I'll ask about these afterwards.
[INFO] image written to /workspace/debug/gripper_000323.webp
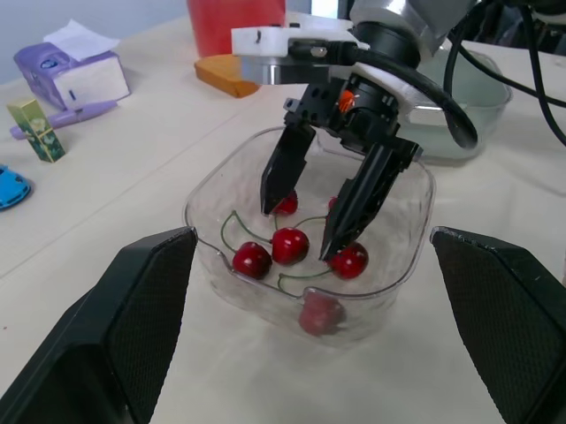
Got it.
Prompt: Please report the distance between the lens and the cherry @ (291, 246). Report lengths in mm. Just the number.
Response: 270

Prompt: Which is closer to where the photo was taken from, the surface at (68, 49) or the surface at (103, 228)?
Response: surface at (103, 228)

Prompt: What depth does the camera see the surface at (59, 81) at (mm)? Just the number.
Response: 441

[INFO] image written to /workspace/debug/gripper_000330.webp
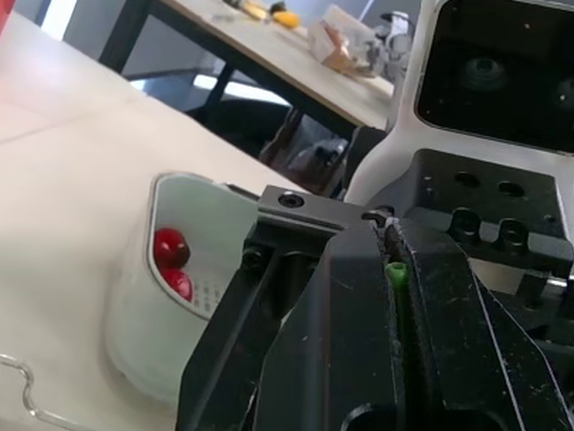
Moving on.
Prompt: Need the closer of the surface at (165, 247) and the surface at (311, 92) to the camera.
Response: surface at (165, 247)

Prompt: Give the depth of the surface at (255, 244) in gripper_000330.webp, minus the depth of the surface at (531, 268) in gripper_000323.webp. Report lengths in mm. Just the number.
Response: 47

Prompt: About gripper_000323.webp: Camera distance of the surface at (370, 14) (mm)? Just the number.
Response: 194

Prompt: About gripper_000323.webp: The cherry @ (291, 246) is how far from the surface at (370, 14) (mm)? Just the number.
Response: 164

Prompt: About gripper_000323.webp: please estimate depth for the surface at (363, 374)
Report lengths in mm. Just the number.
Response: 222

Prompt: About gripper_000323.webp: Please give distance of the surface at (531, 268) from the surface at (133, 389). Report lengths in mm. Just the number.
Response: 80

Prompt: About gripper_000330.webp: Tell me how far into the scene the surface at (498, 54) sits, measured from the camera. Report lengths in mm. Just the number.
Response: 101

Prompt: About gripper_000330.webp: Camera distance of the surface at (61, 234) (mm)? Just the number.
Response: 389

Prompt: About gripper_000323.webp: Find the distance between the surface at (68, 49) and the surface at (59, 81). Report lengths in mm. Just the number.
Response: 69

